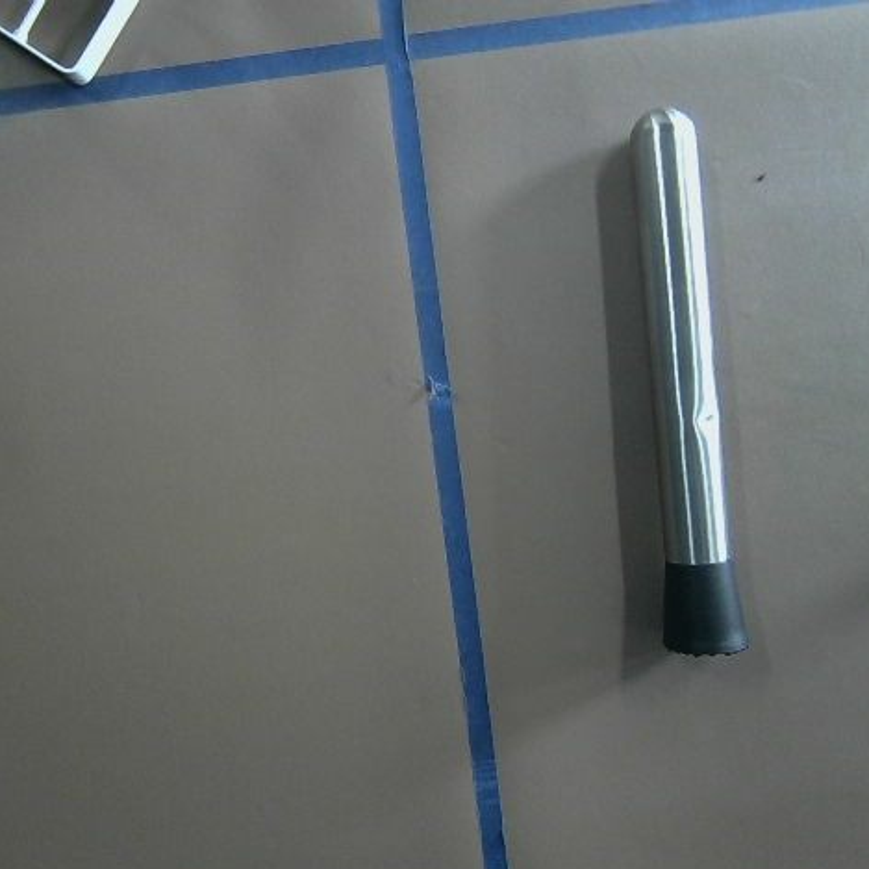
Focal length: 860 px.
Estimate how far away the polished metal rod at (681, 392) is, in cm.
32.7
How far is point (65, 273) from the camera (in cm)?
34.3
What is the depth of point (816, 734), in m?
0.358
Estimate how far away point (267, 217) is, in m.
0.341
